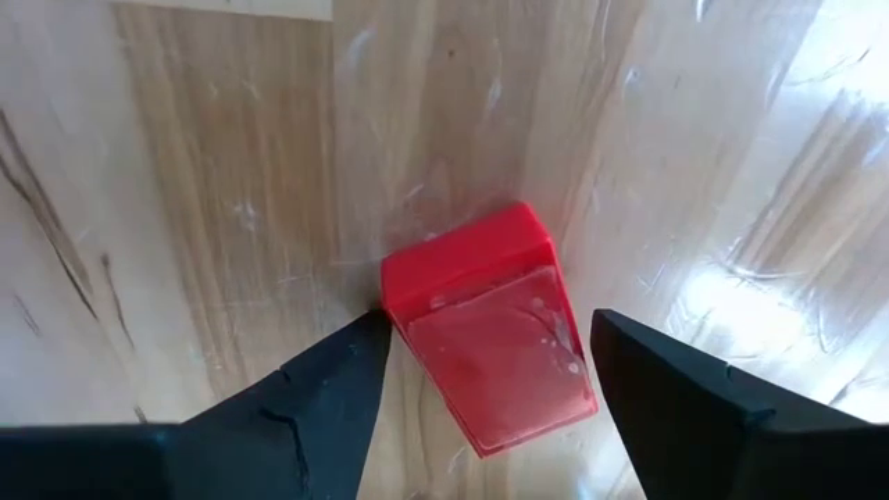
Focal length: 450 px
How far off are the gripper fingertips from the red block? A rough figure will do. 1 inch
